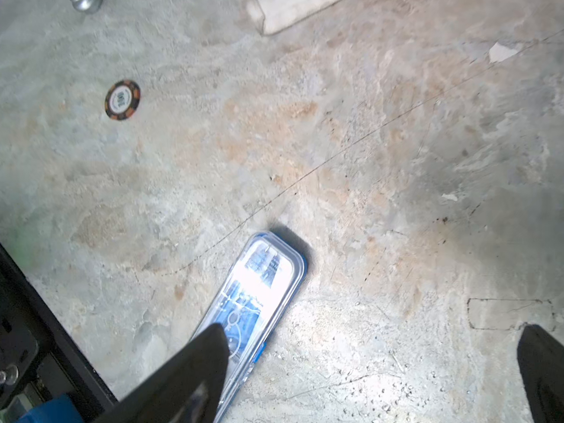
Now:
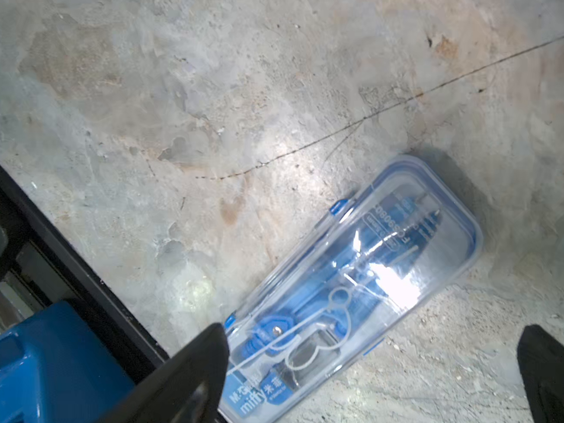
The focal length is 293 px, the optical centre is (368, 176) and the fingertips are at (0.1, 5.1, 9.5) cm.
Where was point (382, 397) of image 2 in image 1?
[276, 402]
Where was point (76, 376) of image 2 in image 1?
out of view
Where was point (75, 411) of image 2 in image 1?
out of view
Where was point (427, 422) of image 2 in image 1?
[307, 414]
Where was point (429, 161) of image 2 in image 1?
[276, 232]
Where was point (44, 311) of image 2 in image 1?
[49, 402]
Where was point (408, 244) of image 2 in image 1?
[266, 276]
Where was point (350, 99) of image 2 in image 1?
[239, 211]
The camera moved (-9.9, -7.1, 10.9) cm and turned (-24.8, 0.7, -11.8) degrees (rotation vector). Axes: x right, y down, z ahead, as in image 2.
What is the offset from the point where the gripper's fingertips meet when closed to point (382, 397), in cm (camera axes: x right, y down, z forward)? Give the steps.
Match in image 1: (276, 402)
Lens distortion: small
Corrected for the turn = (276, 402) rotated by (24.8, -0.7, 11.8) degrees = (264, 226)
Disparity in y = 226 - 397 = -171 px
Pixels from centre = 226 - 176 = 50 px
Depth = (focal length * move down - pixels from centre * move ahead) / disparity = (293 * (-7.1) - 50 * 10.9) / (-171) = (-2080.3 - 545) / (-171) = -2625.3 / (-171) = 15.4 cm
Right of the camera ~ 0.7 cm
Down from the camera ~ 10.9 cm
Offset = (right, down, depth) - fingertips = (0.7, 10.9, 15.4) - (0.1, 5.1, 9.5) = (0.6, 5.8, 5.9) cm
Is that point where the fingertips would close? no
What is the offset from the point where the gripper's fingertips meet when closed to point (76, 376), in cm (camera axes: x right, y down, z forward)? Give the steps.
Match in image 1: out of view, so can't triangulate
Estimated depth ~ 16.0 cm
Right of the camera ~ -16.1 cm
Down from the camera ~ 10.2 cm
Offset = (right, down, depth) - fingertips = (-16.1, 10.2, 16.0) - (0.1, 5.1, 9.5) = (-16.2, 5.1, 6.5) cm
Is that point where the fingertips would close? no
